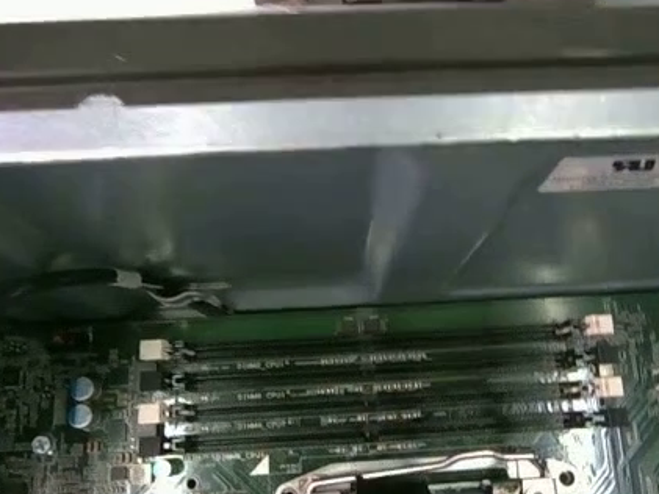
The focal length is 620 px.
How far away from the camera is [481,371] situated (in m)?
0.22

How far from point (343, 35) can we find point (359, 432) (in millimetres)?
160

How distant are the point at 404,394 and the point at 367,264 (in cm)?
5.9

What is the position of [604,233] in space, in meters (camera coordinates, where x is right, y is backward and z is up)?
(0.071, -0.157, 0.003)

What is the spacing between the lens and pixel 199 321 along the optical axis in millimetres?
224

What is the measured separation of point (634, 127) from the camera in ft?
0.26

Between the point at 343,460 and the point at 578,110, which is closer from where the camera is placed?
the point at 578,110

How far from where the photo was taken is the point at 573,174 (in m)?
0.12

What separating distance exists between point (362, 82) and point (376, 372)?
0.500 ft

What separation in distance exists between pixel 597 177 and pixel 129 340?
0.551ft

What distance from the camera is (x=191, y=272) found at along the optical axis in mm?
187

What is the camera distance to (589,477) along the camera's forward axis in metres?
0.21

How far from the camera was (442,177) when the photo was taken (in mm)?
116

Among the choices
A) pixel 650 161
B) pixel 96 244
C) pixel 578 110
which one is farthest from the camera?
pixel 96 244

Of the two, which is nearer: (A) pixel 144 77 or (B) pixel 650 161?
(A) pixel 144 77

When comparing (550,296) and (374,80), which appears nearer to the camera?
(374,80)

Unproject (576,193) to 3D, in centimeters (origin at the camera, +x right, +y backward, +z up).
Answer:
(5.2, -12.9, 1.1)

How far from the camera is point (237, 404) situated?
214 millimetres

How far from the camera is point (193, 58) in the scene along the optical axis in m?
0.08

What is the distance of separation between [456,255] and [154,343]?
0.10m

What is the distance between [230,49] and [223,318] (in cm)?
15.5

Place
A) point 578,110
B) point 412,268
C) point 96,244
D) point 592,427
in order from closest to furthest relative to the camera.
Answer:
point 578,110, point 96,244, point 412,268, point 592,427

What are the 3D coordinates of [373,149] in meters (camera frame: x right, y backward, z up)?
(0.006, -0.079, 0.012)
